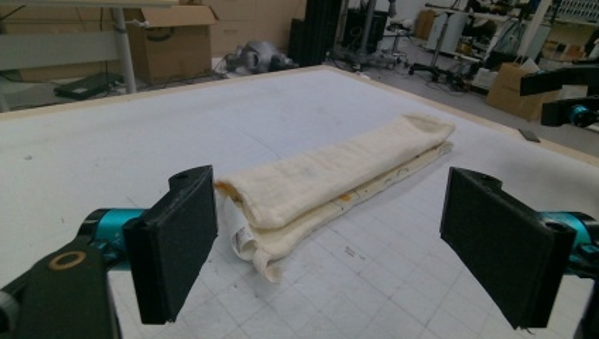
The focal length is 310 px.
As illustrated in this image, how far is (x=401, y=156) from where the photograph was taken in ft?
1.00

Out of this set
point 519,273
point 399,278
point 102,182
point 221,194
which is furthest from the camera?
point 102,182

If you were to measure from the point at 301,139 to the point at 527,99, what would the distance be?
2802mm

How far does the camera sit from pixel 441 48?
3.60 meters

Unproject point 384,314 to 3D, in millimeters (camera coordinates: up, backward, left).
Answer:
(-85, -180, -50)

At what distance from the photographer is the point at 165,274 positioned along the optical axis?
0.222 feet

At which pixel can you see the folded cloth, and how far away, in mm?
(332, 184), 253 mm

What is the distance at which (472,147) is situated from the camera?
1.308 feet

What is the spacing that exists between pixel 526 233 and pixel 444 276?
16.2 centimetres

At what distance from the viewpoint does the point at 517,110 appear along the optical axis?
2.49 meters

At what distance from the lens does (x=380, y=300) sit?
0.19 meters

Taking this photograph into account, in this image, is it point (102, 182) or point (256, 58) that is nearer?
point (102, 182)

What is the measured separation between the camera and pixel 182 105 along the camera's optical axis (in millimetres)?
401

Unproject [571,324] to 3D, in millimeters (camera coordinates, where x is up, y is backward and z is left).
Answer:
(-97, -191, -170)

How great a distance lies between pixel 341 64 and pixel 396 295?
134.33 inches

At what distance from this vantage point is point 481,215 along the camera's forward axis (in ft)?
0.27

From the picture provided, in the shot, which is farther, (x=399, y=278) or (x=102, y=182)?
(x=102, y=182)

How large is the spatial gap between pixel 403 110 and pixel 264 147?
26.2 centimetres
